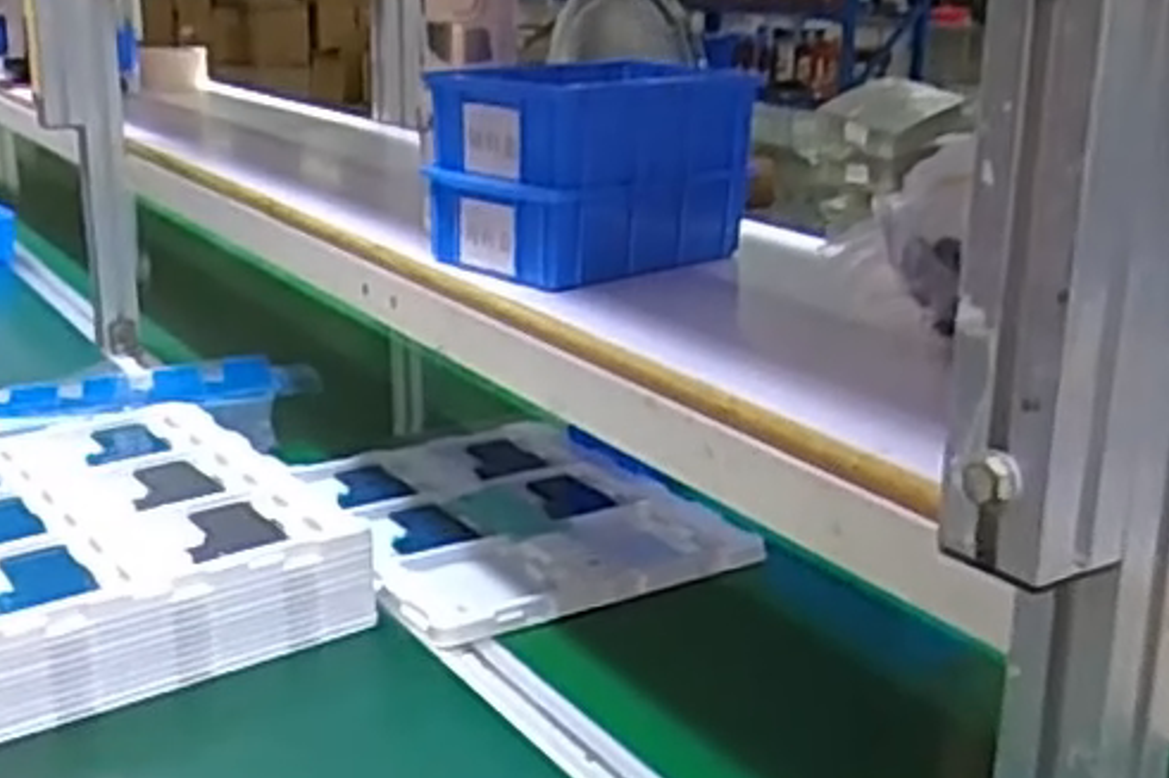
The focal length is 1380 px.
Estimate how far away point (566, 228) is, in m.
0.87
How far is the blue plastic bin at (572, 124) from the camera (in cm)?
87.9
